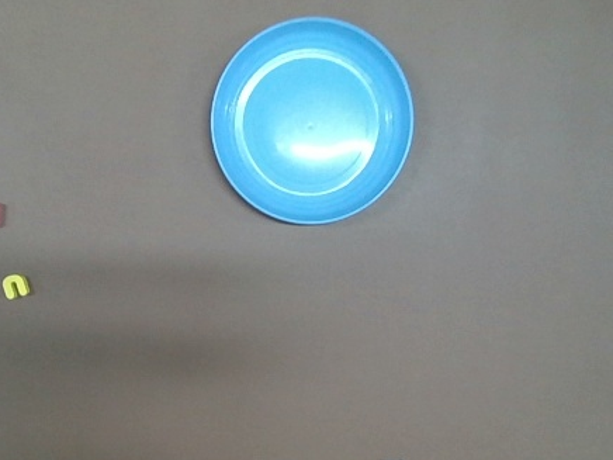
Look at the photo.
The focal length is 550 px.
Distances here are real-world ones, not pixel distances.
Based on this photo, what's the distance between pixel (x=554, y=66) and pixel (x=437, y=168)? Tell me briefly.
Best guess: 15.2 centimetres.
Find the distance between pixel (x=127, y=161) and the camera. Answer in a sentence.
It's about 55.5 centimetres away.
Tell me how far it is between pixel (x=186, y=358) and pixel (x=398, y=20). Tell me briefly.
Looks like 40.9 centimetres.
